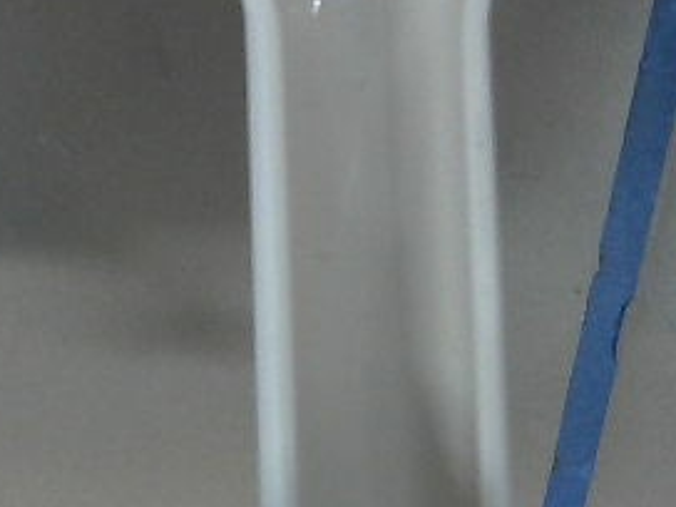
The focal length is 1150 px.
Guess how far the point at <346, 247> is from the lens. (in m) Maybe 0.151 m.
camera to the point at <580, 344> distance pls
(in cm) It's about 26.1 cm away.
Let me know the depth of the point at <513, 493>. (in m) Roughly 0.272 m.
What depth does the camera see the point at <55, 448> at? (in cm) 26.0 cm, roughly.
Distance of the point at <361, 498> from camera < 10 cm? no
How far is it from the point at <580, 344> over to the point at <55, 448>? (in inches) About 4.7 in apart.
